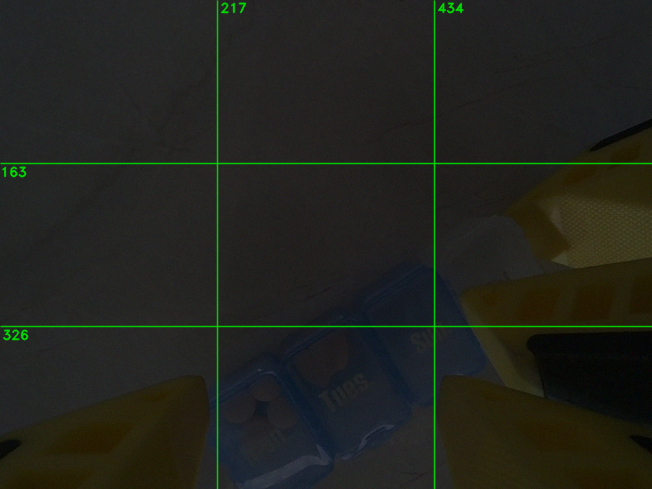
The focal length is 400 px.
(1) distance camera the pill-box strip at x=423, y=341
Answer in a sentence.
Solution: The depth of the pill-box strip at x=423, y=341 is 0.122 m.
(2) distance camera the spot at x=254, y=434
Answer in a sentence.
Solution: The z-distance from the camera to the spot at x=254, y=434 is 0.117 m.
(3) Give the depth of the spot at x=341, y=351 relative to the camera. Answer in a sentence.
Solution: Looking through the camera, the spot at x=341, y=351 is about 0.120 m away.
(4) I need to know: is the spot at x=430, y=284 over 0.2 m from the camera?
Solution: no
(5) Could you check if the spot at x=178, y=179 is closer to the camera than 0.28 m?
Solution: yes
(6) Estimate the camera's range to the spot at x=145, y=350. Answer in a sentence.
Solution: The spot at x=145, y=350 is at a depth of 0.133 m.
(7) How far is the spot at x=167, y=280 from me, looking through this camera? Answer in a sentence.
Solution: The spot at x=167, y=280 sits 0.132 m from the camera.
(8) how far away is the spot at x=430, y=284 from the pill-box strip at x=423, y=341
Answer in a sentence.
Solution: From the pill-box strip at x=423, y=341 to the spot at x=430, y=284 it is 0.018 m.
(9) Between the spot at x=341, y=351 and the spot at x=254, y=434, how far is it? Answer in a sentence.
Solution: Measured point to point, the spot at x=254, y=434 and the spot at x=341, y=351 are 0.035 m apart.
